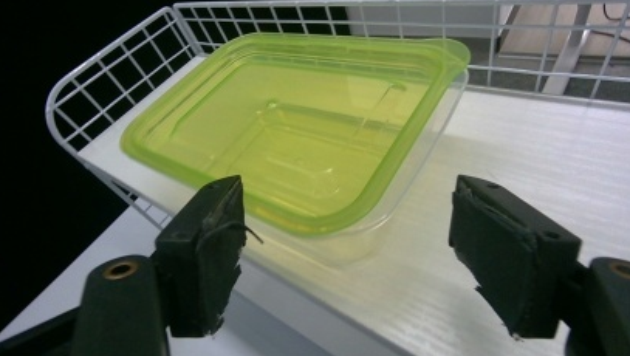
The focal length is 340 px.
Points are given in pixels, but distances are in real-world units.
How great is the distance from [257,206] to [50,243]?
0.775 meters

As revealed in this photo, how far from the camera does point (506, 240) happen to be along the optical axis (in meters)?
0.073

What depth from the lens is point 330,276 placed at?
0.482ft

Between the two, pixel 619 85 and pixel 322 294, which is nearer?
pixel 322 294

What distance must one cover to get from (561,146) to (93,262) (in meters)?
0.568

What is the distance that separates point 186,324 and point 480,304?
0.104m

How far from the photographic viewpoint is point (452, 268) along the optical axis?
134 mm

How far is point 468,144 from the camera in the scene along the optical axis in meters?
0.173

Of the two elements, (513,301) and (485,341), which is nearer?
(513,301)

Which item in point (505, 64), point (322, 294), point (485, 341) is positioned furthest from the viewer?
point (505, 64)

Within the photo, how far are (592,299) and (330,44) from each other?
0.537 feet

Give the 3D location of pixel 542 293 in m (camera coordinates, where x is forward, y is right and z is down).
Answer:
(0.067, 0.046, 0.023)

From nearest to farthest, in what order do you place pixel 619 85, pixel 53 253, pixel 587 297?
pixel 587 297 → pixel 53 253 → pixel 619 85

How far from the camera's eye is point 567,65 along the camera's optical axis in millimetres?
1344

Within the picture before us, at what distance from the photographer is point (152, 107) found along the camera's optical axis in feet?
0.637

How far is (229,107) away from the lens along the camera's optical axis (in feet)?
0.669

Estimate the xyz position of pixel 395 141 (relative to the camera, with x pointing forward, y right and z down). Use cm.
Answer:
(12.0, 2.9, -1.3)

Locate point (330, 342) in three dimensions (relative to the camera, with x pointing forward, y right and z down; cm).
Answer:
(30.8, 1.4, 15.2)

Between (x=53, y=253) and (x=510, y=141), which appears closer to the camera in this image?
(x=510, y=141)

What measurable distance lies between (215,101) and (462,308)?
0.170 meters

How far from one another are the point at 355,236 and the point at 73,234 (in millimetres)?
758

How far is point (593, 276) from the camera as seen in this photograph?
6.0 cm

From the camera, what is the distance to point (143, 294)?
6.0 cm
